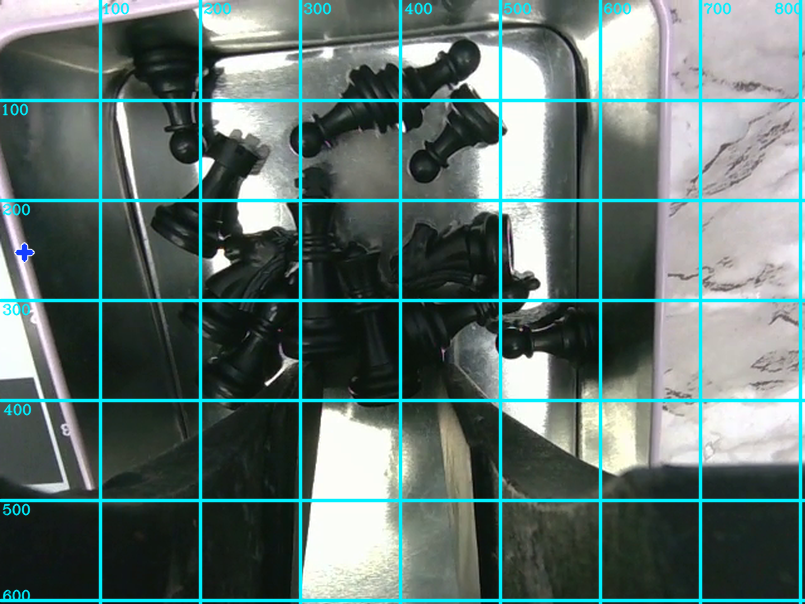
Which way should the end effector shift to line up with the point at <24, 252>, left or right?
Left.
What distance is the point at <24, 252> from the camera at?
3.8 in.
